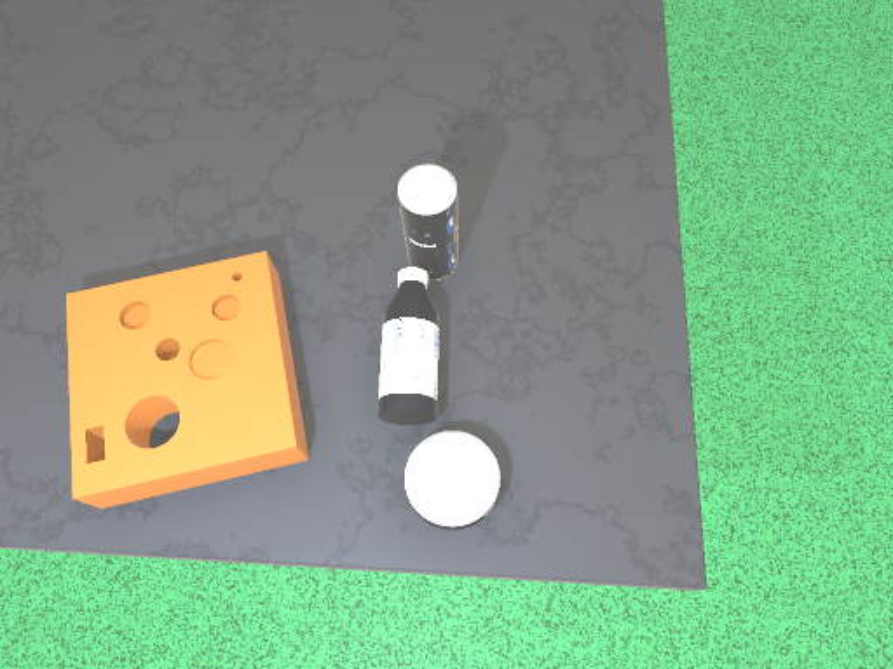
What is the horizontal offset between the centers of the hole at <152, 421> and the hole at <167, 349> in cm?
6.9
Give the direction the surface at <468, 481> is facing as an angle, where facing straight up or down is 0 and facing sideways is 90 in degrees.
0
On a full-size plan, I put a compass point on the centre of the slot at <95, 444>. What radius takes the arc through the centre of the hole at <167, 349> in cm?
10.3
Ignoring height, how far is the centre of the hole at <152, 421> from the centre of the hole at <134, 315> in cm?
11.0
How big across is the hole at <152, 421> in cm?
4.9
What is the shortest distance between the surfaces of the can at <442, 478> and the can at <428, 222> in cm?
16.8
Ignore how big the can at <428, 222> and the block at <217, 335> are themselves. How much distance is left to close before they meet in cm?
13.5
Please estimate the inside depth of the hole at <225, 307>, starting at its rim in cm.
0.8
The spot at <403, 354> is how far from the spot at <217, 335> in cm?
17.6
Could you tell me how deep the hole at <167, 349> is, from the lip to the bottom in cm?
2.9
